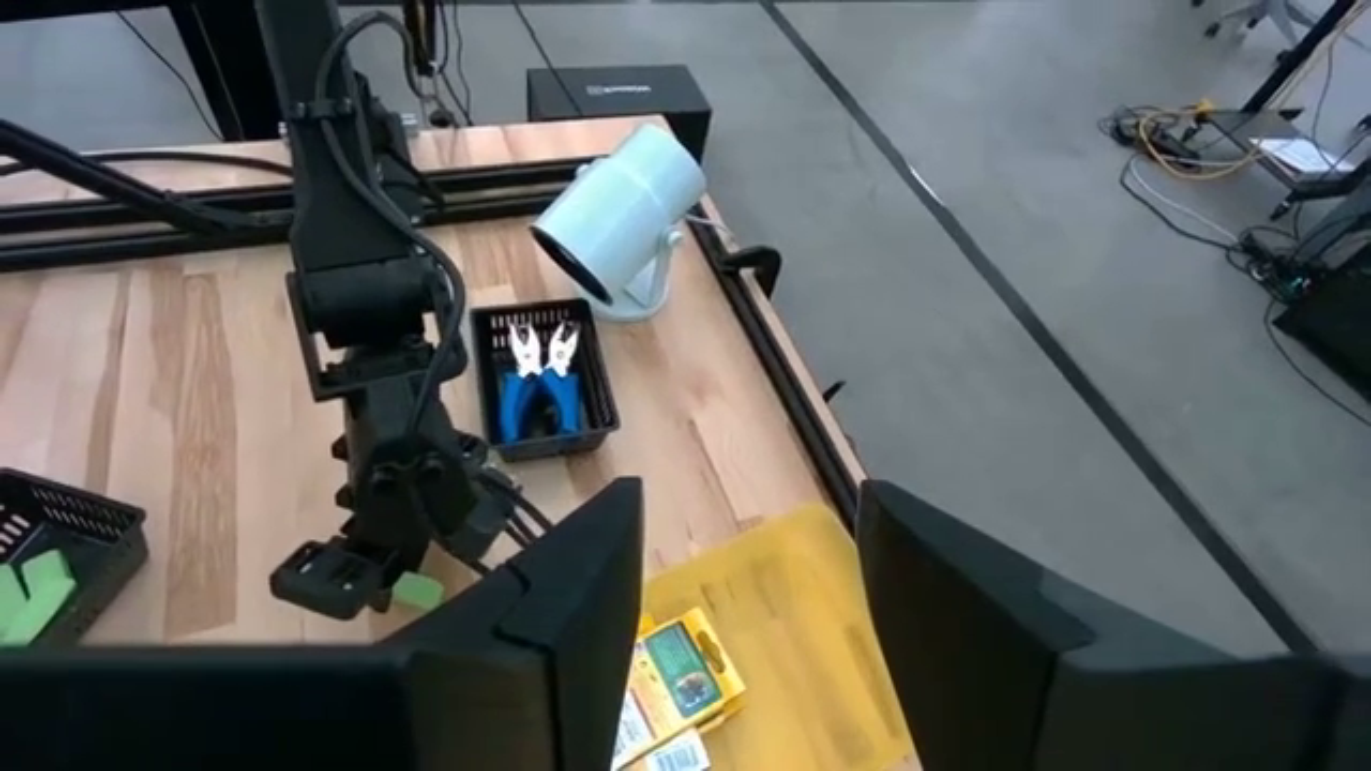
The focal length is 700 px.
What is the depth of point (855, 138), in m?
2.620
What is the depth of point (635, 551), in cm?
9.5
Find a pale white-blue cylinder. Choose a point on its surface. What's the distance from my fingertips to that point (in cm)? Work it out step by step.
Where the fingertips would meet: at (754, 507), depth ~ 10.9 cm
Pale white-blue cylinder: at (618, 213), depth ~ 63.4 cm
Ahead = object depth - fingertip depth = 63.4 - 10.9 = 52.5 cm
Right of the fingertips ~ -7.3 cm
Down from the fingertips ~ -17.8 cm
Straight-line distance = sqrt(ahead**2 + right**2 + down**2) = sqrt(52.5**2 + (-7.3)**2 + (-17.8)**2) = 55.9 cm
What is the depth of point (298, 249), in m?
0.374
